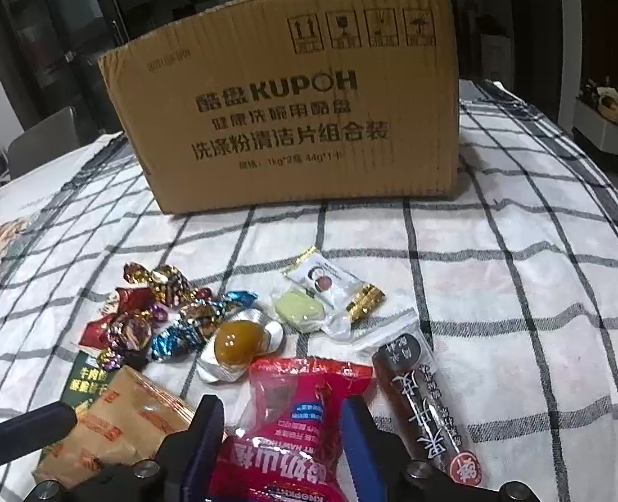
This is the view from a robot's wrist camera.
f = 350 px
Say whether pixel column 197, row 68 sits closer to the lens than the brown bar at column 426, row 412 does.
no
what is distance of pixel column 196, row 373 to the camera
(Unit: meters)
0.160 meters
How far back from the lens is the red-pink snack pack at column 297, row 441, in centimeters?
10.3 centimeters
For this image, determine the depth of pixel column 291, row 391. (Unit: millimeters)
123 millimeters
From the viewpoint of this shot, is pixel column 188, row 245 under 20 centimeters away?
no
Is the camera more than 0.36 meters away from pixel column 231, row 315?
no
